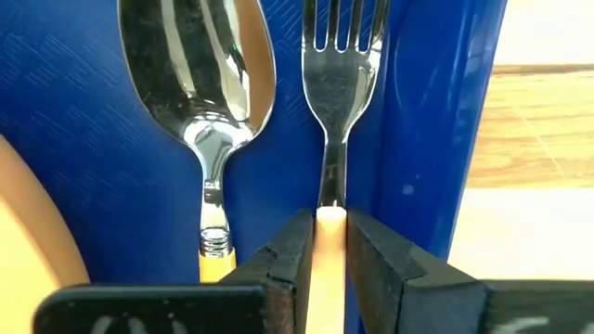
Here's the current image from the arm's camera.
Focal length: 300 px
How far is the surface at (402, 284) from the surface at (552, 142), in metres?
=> Straight line: 0.085 m.
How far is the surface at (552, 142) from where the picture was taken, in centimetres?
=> 10.2 cm, roughly.
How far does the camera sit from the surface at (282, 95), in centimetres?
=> Its depth is about 9.8 cm.
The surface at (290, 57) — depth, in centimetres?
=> It's 9.3 cm away.
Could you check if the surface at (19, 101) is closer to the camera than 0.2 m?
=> yes
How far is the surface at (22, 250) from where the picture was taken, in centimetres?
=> 8.5 cm.
